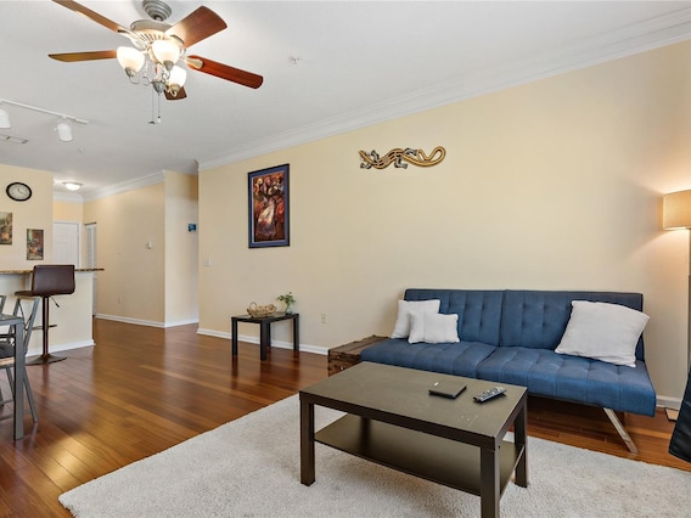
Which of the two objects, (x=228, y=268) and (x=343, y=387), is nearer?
(x=343, y=387)

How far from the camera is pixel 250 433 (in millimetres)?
2376

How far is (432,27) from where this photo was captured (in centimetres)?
267

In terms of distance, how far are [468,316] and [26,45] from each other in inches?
159

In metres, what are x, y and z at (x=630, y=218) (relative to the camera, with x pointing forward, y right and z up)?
(2.87, 2.14, 0.31)

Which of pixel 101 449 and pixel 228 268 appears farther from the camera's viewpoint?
pixel 228 268

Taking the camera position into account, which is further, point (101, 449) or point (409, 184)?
point (409, 184)

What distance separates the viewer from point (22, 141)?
4778 mm

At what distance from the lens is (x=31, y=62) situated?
9.77 ft

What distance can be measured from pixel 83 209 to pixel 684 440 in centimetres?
1008

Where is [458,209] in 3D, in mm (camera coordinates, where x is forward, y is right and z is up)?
(3598, 1068, 468)

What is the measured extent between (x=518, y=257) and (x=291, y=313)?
2.71 m

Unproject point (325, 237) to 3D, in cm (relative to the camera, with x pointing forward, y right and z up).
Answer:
(450, -24, 25)

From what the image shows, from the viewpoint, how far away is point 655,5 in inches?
99.1

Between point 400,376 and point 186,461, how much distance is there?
126 centimetres

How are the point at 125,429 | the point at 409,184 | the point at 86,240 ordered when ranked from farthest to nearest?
the point at 86,240, the point at 409,184, the point at 125,429

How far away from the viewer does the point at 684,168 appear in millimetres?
2715

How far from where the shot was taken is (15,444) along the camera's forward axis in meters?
2.26

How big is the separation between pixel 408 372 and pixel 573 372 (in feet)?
3.46

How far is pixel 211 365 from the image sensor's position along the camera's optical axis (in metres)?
4.02

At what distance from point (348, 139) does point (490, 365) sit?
9.42 feet

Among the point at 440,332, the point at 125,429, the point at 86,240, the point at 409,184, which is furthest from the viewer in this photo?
the point at 86,240

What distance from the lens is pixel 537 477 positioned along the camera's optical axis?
1.89 metres
